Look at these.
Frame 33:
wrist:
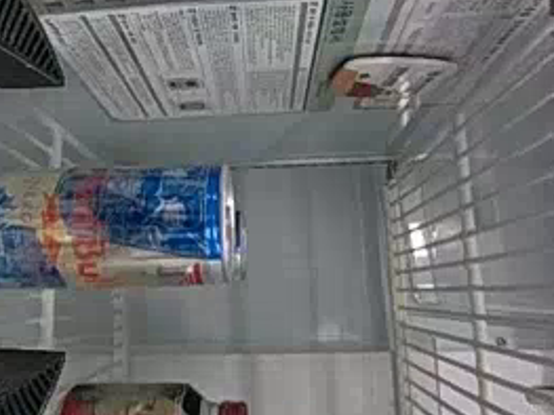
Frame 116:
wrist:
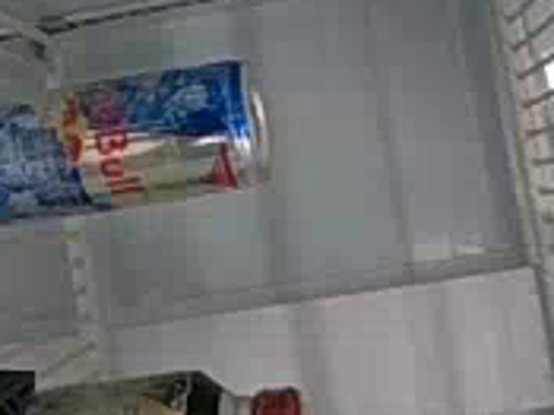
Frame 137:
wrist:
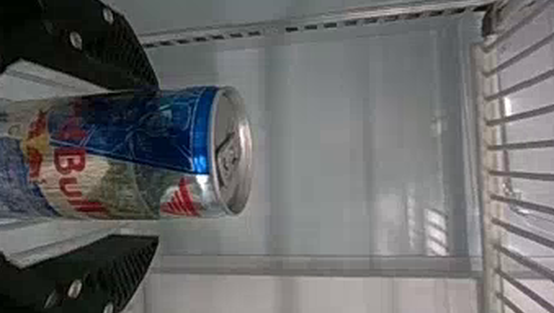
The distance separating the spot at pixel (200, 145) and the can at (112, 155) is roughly 3.3 cm.
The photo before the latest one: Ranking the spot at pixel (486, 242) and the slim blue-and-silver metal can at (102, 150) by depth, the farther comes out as the spot at pixel (486, 242).
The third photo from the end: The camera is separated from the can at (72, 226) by 17.3 cm.
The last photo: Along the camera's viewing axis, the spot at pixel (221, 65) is 29.7 cm out.
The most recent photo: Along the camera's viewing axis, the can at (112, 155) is 12.4 cm out.
